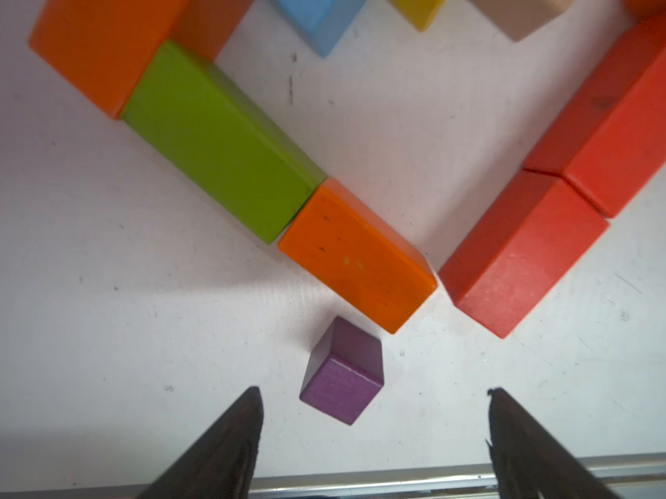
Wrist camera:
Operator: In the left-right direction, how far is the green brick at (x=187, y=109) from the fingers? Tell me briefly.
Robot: Roughly 5.9 centimeters left for the green brick at (x=187, y=109).
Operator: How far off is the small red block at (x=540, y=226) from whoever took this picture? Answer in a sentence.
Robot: Its depth is about 10.7 centimeters.
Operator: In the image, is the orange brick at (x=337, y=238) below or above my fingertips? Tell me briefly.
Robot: The orange brick at (x=337, y=238) appears above the fingertips in the image.
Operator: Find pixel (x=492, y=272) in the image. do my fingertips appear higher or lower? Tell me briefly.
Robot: In the image, the fingertips appear lower than pixel (x=492, y=272).
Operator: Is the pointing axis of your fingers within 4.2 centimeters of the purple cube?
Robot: Yes.
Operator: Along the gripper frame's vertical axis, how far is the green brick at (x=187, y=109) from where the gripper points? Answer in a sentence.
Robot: The TCP, moving up or down in the gripper's own frame to center on the green brick at (x=187, y=109), needs to go 8.4 centimeters up.
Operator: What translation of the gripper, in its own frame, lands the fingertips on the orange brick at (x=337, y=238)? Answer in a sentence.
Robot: Using the gripper's own axes, the move from the fingertips to the orange brick at (x=337, y=238) is 1.3 centimeters left, 4.3 centimeters up and 3.2 centimeters forward.
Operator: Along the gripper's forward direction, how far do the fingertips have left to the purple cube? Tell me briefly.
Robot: Still 2.4 centimeters.
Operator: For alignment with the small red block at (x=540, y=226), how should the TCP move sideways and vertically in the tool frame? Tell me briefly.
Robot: 6.5 centimeters right and 4.6 centimeters up, then it's aligned.
